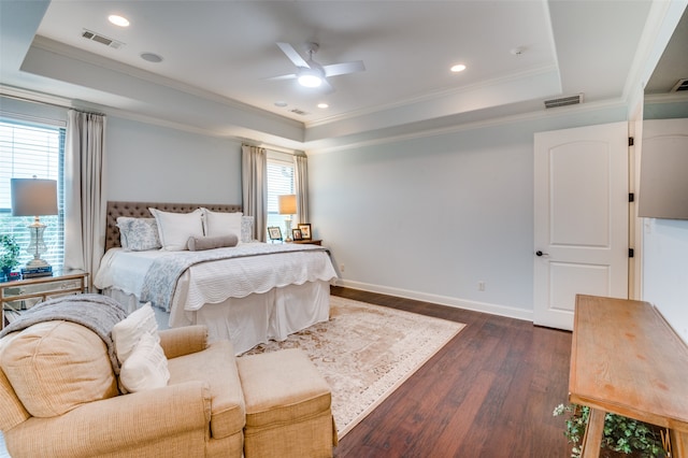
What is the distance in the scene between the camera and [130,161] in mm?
3938

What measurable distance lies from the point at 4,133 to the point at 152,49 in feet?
5.71

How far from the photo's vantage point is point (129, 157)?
154 inches

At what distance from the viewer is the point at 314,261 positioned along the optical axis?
11.9ft

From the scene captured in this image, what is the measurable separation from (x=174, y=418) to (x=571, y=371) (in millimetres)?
1471

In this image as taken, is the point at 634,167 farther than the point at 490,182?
No

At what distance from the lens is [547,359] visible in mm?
2818

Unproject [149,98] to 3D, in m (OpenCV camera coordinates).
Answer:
(-2.17, -1.46, 3.50)

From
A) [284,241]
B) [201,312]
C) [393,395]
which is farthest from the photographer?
[284,241]

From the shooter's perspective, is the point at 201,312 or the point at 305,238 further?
the point at 305,238

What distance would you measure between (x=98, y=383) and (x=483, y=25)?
10.9 ft

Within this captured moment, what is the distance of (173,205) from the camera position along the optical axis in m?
4.31

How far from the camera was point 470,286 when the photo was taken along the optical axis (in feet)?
14.1

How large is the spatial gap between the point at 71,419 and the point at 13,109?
3.64 meters

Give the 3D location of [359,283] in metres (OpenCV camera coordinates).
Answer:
(0.27, 0.95, 5.48)

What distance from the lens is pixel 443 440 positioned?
6.02 ft

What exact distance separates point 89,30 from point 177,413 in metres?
3.16

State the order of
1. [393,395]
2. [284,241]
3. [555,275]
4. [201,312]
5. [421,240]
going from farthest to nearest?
[284,241]
[421,240]
[555,275]
[201,312]
[393,395]

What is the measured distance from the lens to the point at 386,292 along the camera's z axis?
5.12 m

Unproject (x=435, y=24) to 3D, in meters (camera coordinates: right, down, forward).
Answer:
(0.74, -1.66, 2.53)

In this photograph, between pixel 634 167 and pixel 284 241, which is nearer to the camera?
pixel 634 167

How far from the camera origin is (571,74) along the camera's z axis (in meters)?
2.73

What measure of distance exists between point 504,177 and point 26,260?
18.0ft
